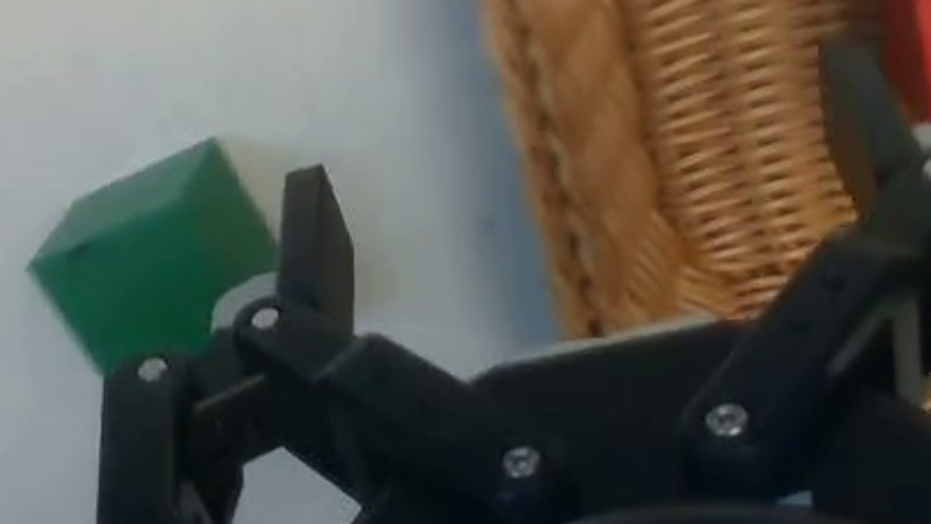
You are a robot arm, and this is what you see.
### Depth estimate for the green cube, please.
38.0 centimetres

